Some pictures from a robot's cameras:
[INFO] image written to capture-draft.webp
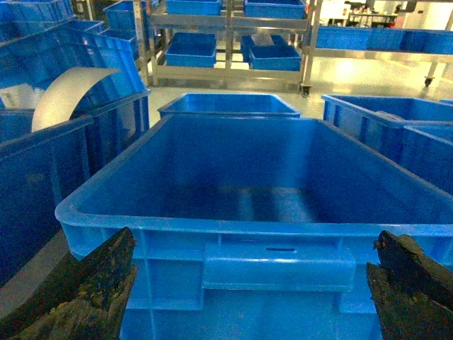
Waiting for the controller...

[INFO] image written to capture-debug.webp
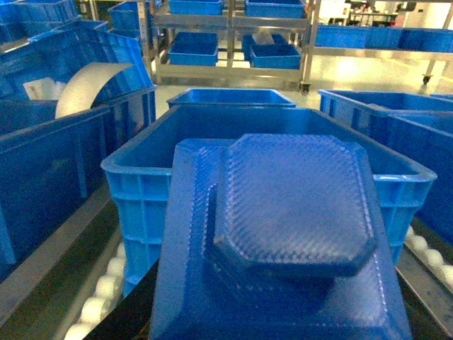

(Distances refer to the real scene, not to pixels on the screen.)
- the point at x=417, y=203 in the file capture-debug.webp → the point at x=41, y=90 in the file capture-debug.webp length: 77 cm
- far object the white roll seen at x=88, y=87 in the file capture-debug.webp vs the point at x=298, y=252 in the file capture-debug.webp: the white roll seen at x=88, y=87 in the file capture-debug.webp
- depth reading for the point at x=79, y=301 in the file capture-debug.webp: 34 cm
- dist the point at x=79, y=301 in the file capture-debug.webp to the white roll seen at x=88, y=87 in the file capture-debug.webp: 42 cm
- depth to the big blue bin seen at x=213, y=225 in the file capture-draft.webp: 19 cm
